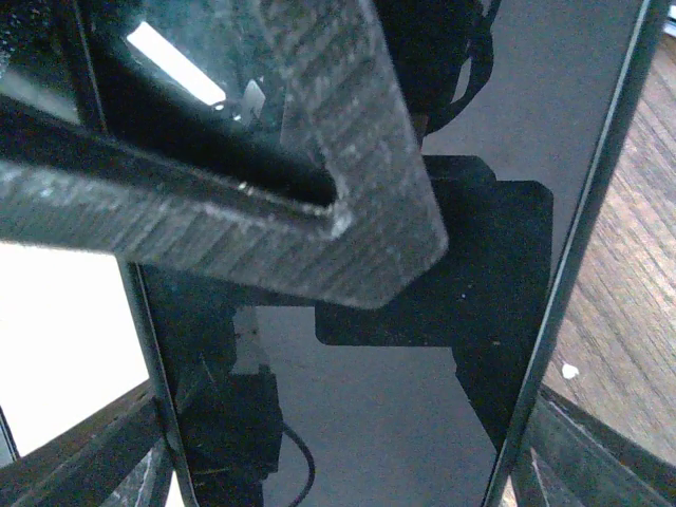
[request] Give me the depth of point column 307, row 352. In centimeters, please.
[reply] 6.6 cm
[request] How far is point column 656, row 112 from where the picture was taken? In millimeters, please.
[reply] 160 mm
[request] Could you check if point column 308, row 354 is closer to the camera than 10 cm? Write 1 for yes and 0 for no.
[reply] 1
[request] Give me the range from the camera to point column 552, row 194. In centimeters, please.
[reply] 5.5 cm
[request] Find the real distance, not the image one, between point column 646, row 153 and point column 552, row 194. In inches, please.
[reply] 5.6 in
